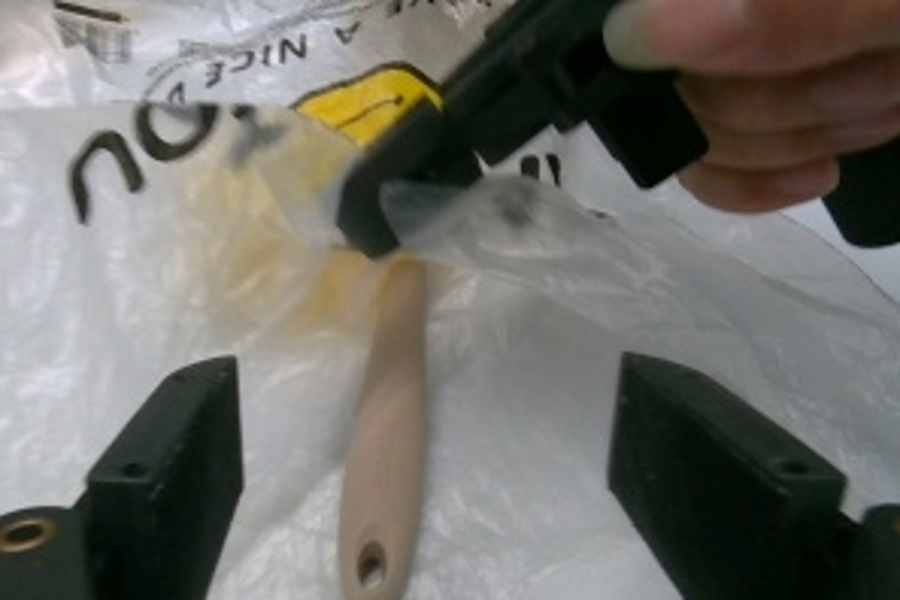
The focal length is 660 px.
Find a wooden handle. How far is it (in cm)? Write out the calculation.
Position in the image: (383, 495)
Opposite edges: (353, 434), (426, 442)
Span in pixels = sqrt((426 - 353)^2 + (442 - 434)^2) = 73 px
Real span: about 2.3 cm
Distance from the camera = focal length * real span / span in pixels = 660 * 2.3 / 73 = 20.8 cm
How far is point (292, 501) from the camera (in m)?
0.200
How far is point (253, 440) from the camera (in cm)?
21.4
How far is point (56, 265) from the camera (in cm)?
25.8
